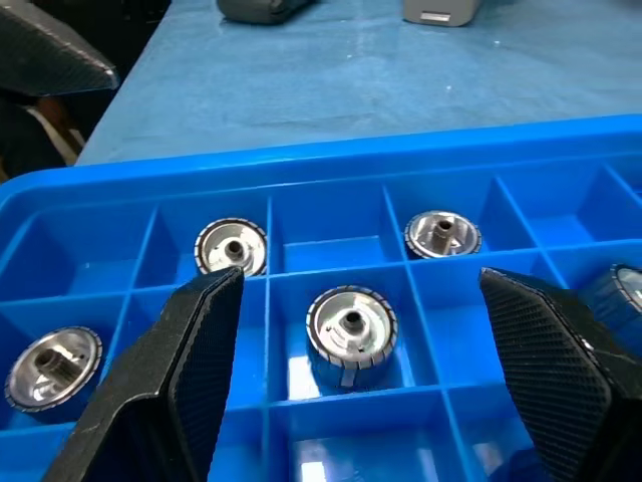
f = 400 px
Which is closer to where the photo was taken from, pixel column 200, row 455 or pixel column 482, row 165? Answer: Pixel column 200, row 455.
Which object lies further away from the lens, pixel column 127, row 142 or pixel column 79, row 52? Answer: Pixel column 127, row 142.
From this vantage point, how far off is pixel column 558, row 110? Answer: ~0.296 m.
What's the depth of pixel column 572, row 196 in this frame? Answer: ~0.198 m.
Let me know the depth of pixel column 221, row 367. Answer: ~0.082 m.
